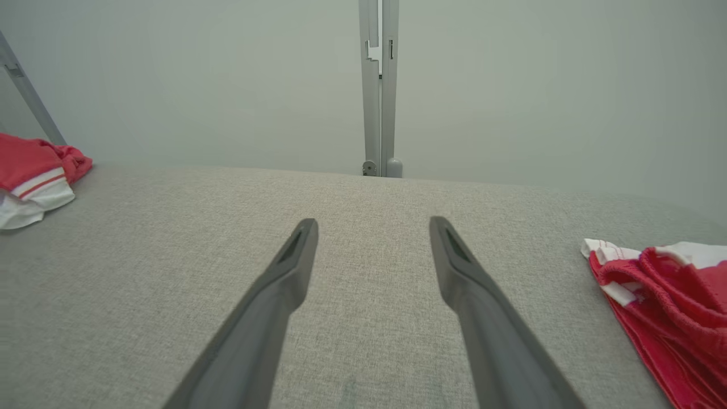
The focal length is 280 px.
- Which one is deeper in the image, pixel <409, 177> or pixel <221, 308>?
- pixel <409, 177>
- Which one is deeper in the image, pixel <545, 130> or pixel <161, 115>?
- pixel <161, 115>
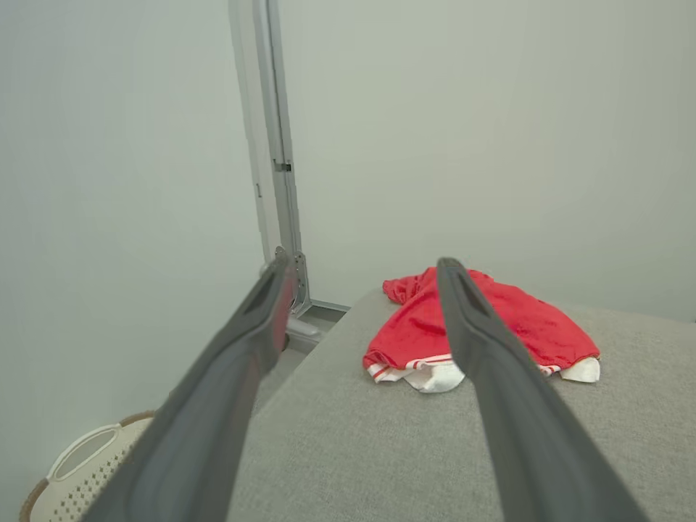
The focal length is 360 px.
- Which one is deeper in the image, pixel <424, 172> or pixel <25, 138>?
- pixel <424, 172>
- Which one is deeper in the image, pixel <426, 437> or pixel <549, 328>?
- pixel <549, 328>
